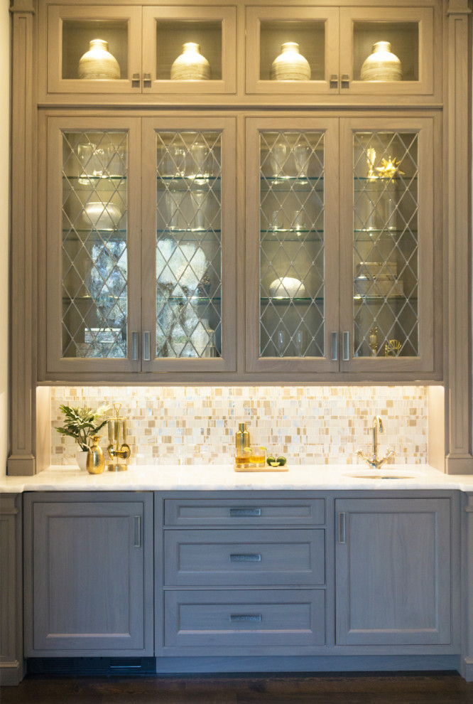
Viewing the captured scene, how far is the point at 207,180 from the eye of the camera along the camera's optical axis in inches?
114

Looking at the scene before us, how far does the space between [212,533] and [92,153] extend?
1.76 m

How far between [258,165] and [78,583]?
1.98 m

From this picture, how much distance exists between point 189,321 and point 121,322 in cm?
31

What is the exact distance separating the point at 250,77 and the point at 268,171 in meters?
0.43

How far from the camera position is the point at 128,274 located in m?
2.89

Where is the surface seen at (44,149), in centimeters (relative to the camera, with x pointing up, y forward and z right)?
(91, 288, -86)

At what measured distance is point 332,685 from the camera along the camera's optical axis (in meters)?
2.68

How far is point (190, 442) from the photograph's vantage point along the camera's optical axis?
3.21m

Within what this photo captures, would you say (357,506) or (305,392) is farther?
(305,392)

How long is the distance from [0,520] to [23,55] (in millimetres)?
2021

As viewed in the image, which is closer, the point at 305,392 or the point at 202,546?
the point at 202,546

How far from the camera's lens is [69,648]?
2.71m

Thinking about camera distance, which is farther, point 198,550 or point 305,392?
point 305,392

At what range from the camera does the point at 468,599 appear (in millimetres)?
2709

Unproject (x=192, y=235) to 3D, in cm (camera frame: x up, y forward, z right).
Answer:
(52, 289, -20)

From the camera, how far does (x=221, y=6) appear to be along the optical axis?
288cm

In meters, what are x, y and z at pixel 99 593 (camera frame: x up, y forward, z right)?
(-1.02, 2.71, -0.58)

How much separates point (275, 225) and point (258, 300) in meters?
0.35

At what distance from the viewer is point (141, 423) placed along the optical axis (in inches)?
126

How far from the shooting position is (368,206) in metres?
2.92
